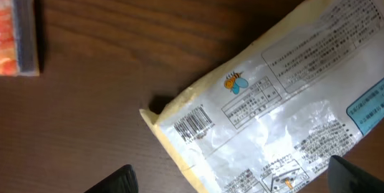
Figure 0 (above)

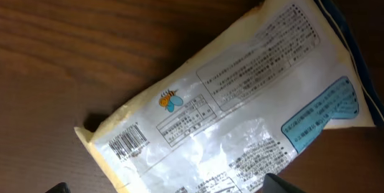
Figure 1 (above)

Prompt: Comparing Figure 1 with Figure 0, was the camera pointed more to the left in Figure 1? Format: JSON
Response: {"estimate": "no"}

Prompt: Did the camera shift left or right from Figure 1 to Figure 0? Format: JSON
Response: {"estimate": "left"}

